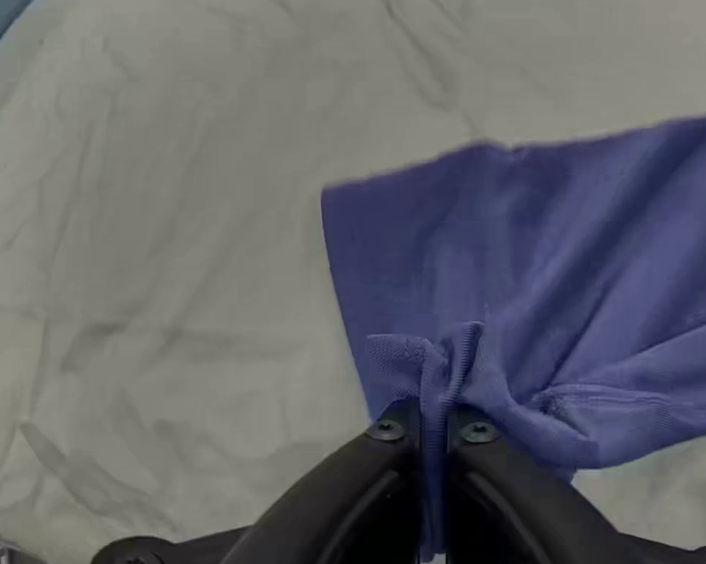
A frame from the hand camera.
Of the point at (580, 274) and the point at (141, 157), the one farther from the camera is the point at (141, 157).
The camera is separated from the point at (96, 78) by 282 mm.
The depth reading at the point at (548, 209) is 173 mm.
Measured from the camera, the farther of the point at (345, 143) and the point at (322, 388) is the point at (345, 143).
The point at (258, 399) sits 173 mm from the camera.
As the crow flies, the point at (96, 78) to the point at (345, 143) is 247 mm.
